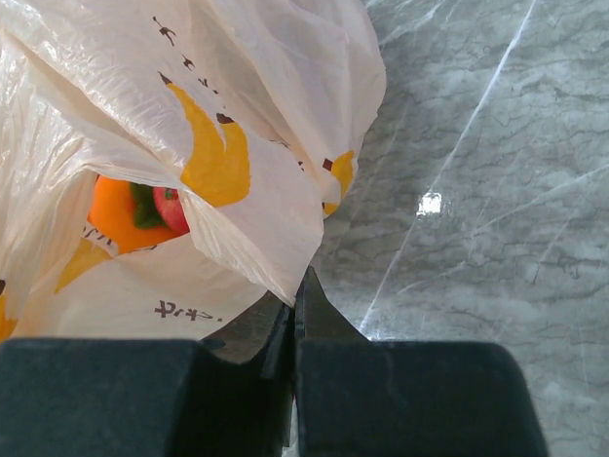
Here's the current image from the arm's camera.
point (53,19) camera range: 10.9 centimetres
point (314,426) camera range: 3.0 centimetres
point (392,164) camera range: 25.8 centimetres
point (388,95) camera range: 26.3 centimetres
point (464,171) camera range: 23.5 centimetres
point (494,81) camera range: 23.1 centimetres
